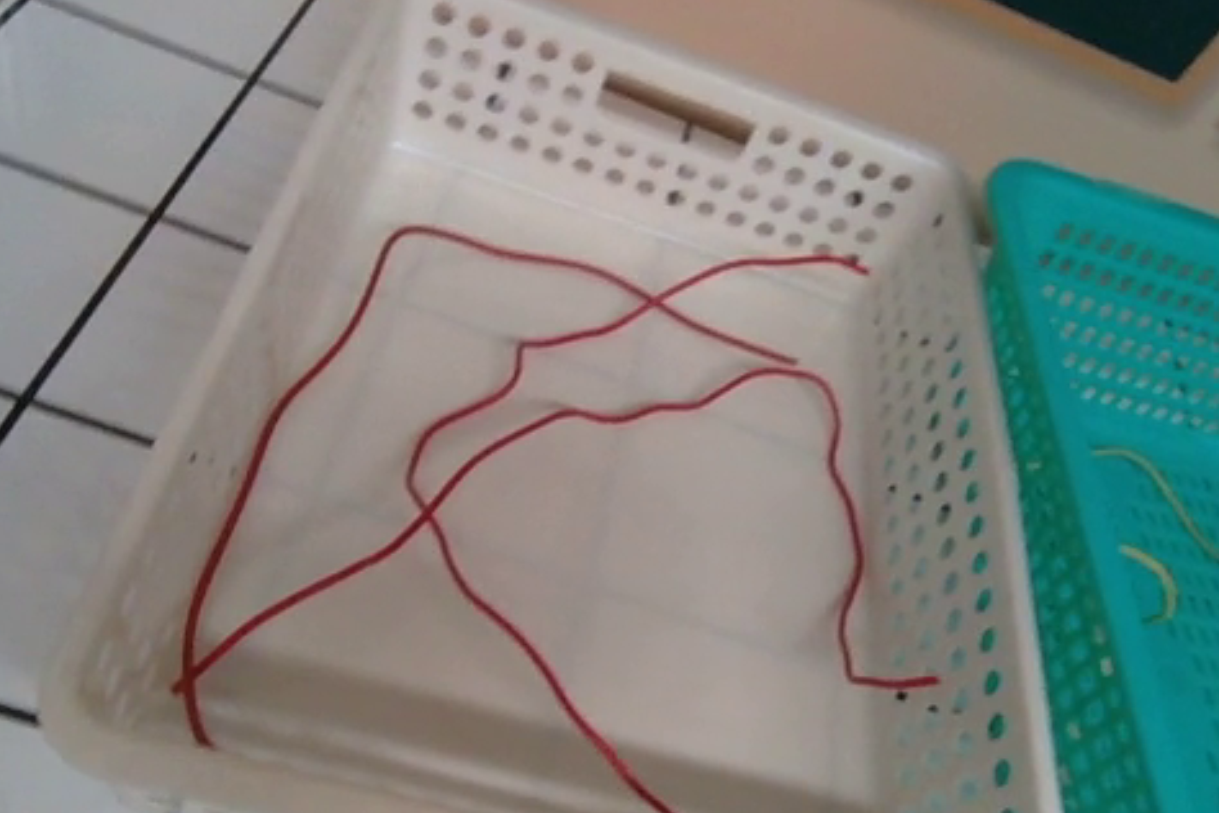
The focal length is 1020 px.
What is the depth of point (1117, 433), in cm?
49.8
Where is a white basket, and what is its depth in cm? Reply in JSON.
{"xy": [667, 557], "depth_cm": 37.9}
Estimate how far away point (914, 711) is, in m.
0.35
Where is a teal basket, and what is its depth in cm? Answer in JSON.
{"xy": [1181, 338], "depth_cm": 46.7}
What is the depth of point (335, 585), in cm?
33.3
